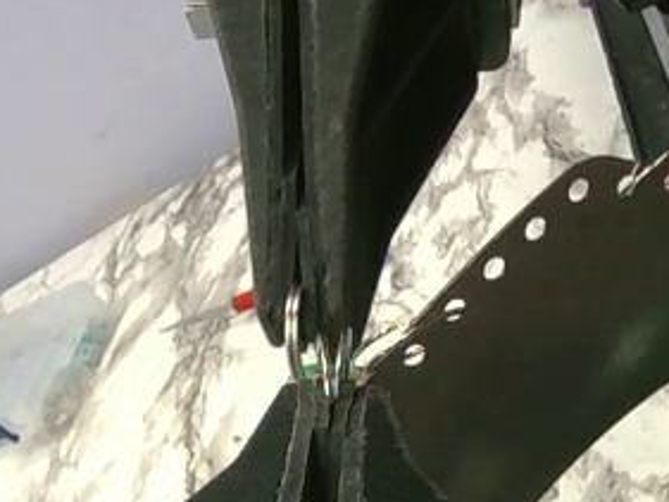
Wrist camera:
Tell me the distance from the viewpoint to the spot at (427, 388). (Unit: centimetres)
Its depth is about 17.1 centimetres.
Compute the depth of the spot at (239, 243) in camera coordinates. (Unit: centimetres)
It's 74.4 centimetres away.
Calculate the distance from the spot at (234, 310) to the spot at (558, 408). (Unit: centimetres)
51.2 centimetres or so.
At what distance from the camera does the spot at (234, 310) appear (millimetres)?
676 millimetres, roughly.
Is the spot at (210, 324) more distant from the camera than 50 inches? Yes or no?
no
